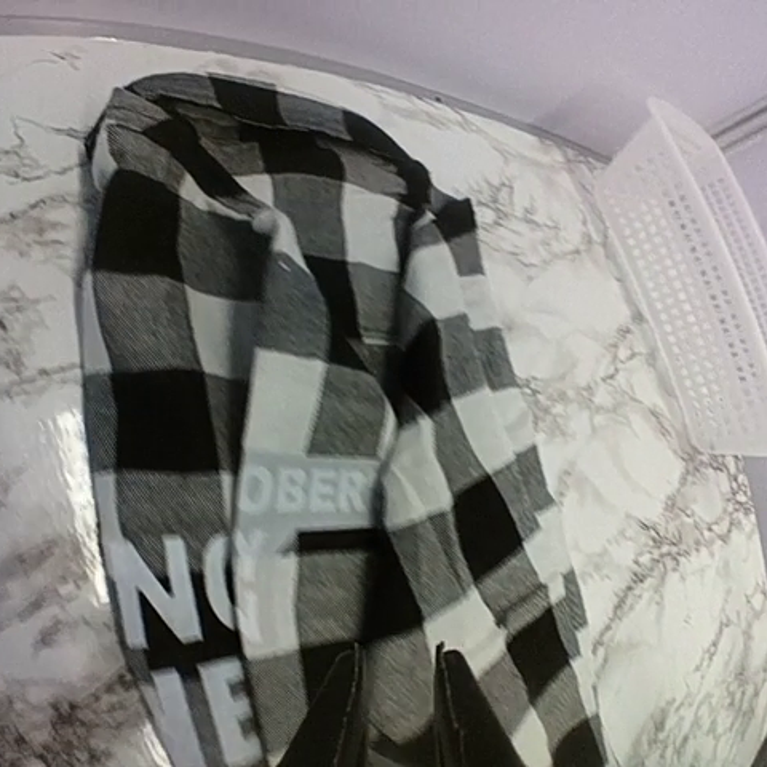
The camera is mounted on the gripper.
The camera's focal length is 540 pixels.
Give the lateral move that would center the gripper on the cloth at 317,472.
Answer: left by 3.0 cm
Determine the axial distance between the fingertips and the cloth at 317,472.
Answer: 10.2 cm
